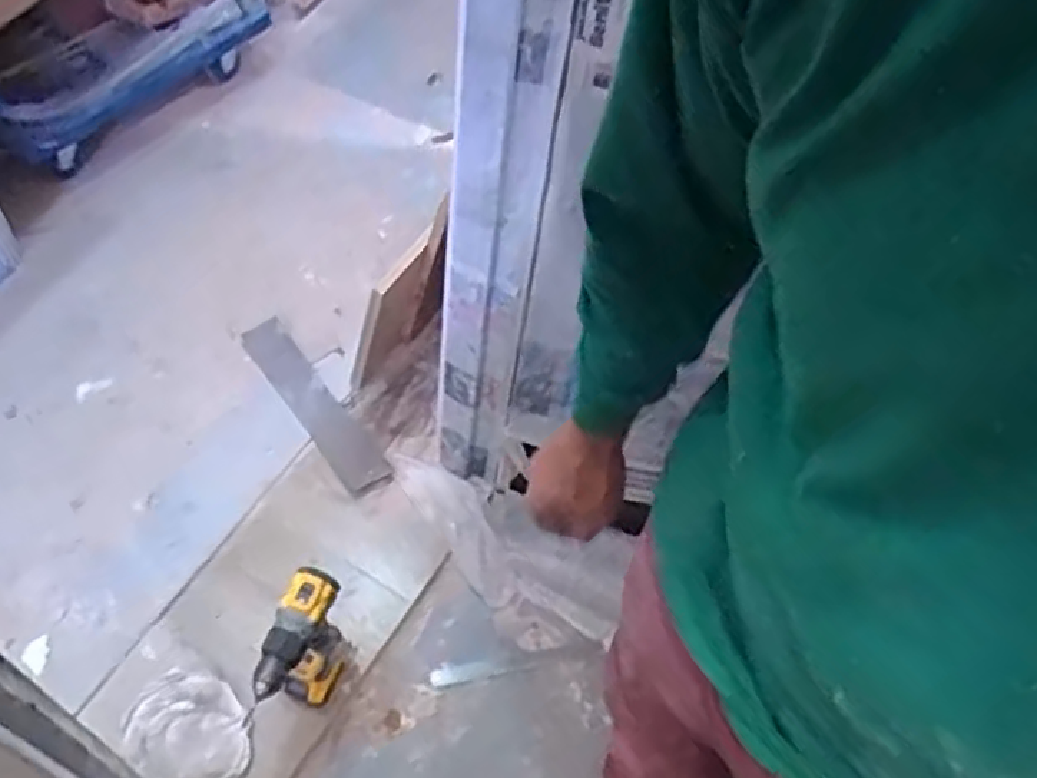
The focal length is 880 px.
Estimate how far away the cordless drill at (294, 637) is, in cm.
125.1
